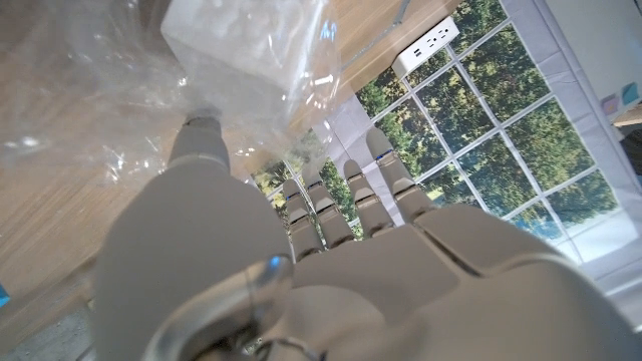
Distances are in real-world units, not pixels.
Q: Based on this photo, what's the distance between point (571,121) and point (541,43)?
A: 7.5 in
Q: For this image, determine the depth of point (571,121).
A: 21.6 in
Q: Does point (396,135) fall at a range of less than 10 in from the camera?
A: no
